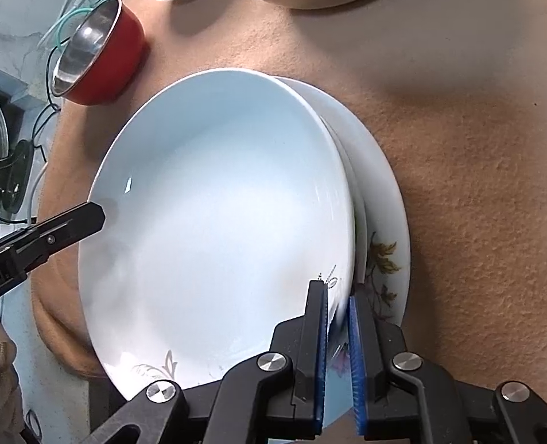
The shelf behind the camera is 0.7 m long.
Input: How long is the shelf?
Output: The shelf is 0.7 m long.
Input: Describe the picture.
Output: Black gripper fingers reach toward white plates with floral decoration on a brown surface, with a shiny red container nearby.
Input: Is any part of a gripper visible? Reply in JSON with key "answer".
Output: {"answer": "yes"}
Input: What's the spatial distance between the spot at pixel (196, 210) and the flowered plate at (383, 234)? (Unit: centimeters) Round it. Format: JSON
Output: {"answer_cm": 10}
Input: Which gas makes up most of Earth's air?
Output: nitrogen
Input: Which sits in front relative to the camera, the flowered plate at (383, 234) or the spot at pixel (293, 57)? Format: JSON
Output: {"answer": "flowered plate at (383, 234)"}
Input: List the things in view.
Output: plates, red metal container, brown surface, black gripper
